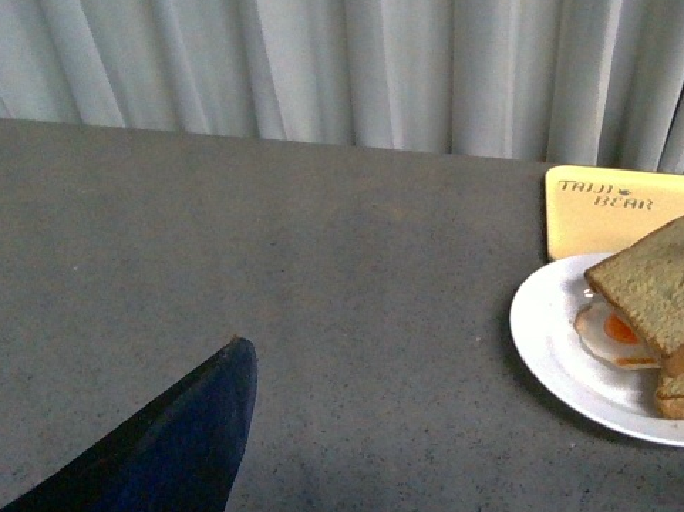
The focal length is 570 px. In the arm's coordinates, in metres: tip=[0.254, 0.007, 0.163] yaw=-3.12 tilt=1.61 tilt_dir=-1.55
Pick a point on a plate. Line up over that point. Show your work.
Plate: pixel (549, 340)
Where the gripper would land: below the picture
Error right in the picture ~ 0.091 m
Error up in the picture ~ 0.266 m
Picture right, in the arm's axes = (cos(yaw), sin(yaw)) = (cos(-3.12), sin(-3.12)) = (-1.000, -0.022)
Picture up, in the arm's axes = (-sin(yaw), cos(yaw)) = (0.022, -1.000)
Move = error right * picture right + error up * picture up = 0.091 * (-1.000, -0.022) + 0.266 * (0.022, -1.000) = (-0.085, -0.268) m
New position = tip + move = (0.254, 0.007) + (-0.085, -0.268) = (0.169, -0.261) m
Distance to move = sqrt((-0.085)**2 + (-0.268)**2) = 0.281 m
Lined up already (within 0.02 m)? 0.281 >= 0.02, so no
